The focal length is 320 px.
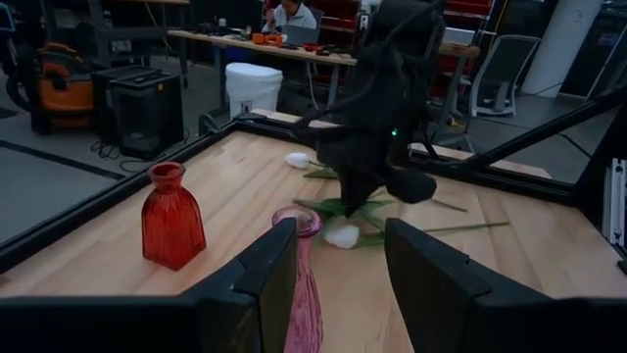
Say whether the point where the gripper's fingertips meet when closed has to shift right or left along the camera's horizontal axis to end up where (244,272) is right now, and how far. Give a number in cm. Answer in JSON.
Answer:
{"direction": "left", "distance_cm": 2.5}

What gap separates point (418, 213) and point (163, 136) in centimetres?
220.3

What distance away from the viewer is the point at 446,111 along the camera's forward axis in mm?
2671

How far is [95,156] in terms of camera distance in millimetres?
2169

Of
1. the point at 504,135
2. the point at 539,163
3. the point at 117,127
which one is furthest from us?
the point at 504,135

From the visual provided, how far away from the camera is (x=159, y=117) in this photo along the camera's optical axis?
7.208 ft

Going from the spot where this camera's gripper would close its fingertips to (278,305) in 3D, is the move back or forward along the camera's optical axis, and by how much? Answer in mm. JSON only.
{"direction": "back", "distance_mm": 34}

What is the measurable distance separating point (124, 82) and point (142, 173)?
1918mm

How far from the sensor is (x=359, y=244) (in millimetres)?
429

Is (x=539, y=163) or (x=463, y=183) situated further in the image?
(x=539, y=163)

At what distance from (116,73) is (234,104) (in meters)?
0.831

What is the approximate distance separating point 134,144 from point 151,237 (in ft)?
7.178

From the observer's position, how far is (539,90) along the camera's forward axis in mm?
4103

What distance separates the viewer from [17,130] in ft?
7.704

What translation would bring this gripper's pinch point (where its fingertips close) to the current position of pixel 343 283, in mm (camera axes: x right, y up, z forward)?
(22, -102, 257)

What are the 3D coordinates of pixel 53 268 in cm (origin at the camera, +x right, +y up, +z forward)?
(-28.2, -9.6, 33.8)

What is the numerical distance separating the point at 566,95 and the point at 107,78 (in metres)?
5.148

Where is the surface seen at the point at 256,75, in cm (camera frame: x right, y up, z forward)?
(-43.3, 75.3, 231.2)

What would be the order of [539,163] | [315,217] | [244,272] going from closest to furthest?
[244,272] < [315,217] < [539,163]

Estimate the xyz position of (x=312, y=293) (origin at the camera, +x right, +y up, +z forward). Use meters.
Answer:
(-0.003, -0.091, 0.252)

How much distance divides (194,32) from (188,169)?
274.9 cm

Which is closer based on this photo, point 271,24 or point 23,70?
point 23,70

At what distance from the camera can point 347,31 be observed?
10.061ft

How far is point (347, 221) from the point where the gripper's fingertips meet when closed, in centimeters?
36.4

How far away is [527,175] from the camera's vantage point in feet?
2.151

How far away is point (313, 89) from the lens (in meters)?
3.084

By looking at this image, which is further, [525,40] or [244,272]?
[525,40]
